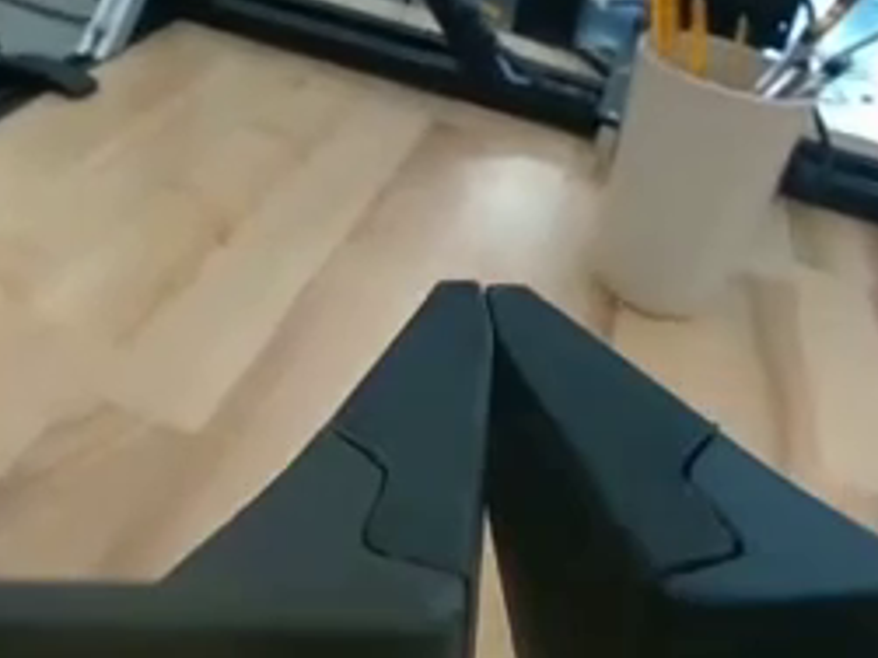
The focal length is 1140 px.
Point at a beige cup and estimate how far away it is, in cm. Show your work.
Location: (704, 138)
Endpoints: (668, 315), (734, 43)
Span in the image = sqrt((734 - 668)^2 + (315 - 43)^2) = 280 px
Actual span ≈ 13.5 cm
Distance from the camera = focal length * actual span / span in the image = 1140 * 13.5 / 280 = 55.0 cm
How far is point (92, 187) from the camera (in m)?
0.55
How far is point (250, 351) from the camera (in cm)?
45.5
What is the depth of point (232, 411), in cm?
42.0
